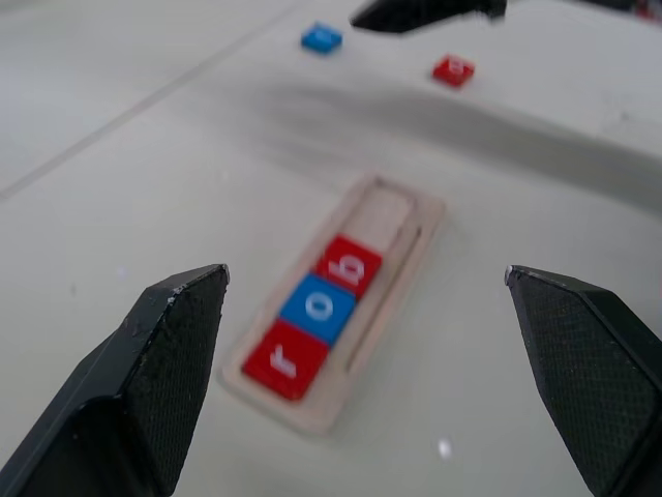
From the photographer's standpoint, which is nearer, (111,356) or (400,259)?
(111,356)

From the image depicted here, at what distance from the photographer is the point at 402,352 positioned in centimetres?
20.8

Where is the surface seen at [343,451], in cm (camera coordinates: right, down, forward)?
(0.5, 8.8, 17.6)

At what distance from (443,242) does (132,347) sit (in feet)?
0.721

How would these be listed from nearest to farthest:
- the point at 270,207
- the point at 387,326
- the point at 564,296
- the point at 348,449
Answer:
1. the point at 564,296
2. the point at 348,449
3. the point at 387,326
4. the point at 270,207

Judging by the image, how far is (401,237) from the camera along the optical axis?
0.829 ft

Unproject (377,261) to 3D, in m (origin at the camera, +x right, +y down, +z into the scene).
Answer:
(0.026, 0.006, 0.234)

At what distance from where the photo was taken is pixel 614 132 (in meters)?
0.359

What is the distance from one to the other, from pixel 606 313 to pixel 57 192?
287 millimetres

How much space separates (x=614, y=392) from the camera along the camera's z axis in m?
0.064

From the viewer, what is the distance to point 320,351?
0.195 m

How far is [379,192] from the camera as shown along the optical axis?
0.277 m

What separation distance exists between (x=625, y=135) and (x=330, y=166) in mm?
274

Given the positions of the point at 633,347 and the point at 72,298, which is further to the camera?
the point at 72,298

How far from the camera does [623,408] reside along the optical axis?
6.2 centimetres

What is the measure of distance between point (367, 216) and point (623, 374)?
0.671ft

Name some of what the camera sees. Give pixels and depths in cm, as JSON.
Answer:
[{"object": "loose blue block", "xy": [322, 38], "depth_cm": 38.3}]

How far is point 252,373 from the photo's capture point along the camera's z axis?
0.186m
